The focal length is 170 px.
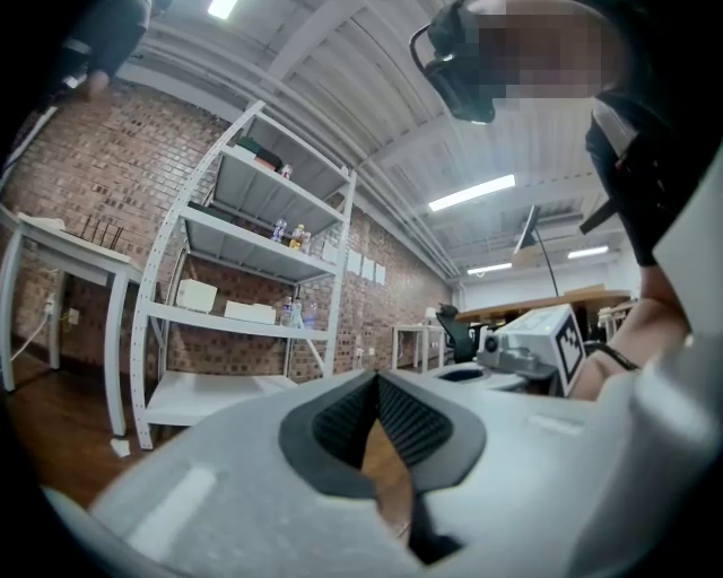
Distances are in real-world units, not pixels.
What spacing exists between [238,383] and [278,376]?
13.58 inches

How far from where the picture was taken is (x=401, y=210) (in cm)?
248.0

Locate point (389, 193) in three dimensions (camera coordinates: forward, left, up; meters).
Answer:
(2.311, -0.332, 1.363)

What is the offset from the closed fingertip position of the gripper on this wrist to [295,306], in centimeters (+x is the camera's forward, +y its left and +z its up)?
(91.4, 45.7, -7.6)

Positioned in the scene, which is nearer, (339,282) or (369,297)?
(339,282)

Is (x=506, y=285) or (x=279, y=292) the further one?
(x=506, y=285)

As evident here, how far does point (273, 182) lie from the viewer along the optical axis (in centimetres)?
84.5

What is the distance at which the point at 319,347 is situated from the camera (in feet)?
5.091

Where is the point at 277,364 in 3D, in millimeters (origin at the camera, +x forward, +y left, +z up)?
(1191, 707, -620)

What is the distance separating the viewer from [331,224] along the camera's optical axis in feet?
4.031

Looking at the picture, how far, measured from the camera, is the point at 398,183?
2.404 m

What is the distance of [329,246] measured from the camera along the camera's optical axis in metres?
1.749

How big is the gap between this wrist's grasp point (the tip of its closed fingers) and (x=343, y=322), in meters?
1.725

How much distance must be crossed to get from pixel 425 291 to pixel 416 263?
25.34 inches

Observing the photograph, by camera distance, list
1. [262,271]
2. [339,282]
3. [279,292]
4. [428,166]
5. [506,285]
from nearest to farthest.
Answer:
[339,282] → [262,271] → [279,292] → [428,166] → [506,285]

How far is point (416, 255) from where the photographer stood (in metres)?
3.457

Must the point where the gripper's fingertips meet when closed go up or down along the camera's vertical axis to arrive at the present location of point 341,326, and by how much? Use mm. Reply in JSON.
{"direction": "down", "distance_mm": 376}

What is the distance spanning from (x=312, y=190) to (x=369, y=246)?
1.126 m

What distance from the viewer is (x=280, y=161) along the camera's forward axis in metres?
0.841

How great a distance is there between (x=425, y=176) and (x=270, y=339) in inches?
111.00

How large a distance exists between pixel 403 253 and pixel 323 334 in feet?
8.119

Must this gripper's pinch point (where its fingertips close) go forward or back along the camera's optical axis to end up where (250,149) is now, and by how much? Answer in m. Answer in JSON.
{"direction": "forward", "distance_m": 0.571}

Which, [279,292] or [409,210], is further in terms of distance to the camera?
[409,210]

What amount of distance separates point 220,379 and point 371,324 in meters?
1.628

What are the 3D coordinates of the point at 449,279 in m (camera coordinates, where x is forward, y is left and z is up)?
(4.874, -2.503, 0.204)

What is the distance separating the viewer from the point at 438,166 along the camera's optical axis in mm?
2009

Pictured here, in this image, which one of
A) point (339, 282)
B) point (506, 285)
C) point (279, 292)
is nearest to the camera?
point (339, 282)
